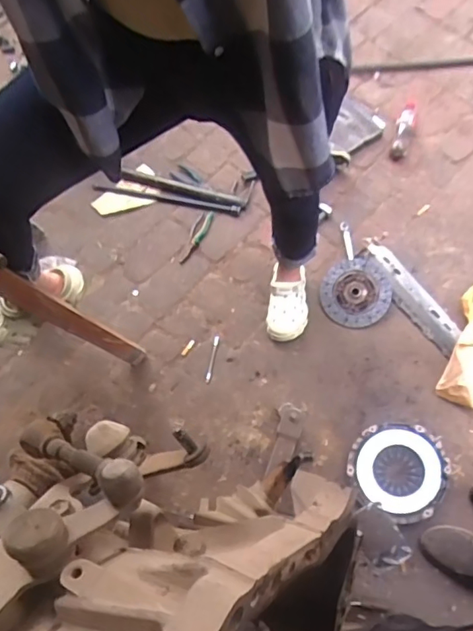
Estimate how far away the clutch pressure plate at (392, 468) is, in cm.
133.3
